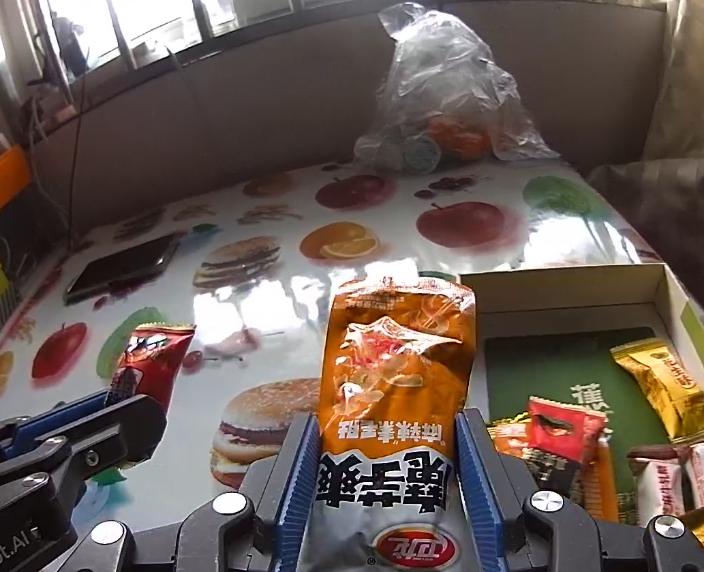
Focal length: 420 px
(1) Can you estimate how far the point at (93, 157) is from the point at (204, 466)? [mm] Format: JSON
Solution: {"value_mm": 589}
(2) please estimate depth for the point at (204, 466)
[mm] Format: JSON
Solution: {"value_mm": 230}
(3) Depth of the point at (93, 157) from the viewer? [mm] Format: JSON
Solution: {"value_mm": 582}
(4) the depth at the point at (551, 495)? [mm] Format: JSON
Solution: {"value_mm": 72}
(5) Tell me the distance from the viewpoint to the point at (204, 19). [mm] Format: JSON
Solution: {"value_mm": 501}
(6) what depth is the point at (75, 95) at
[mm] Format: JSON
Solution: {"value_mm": 548}
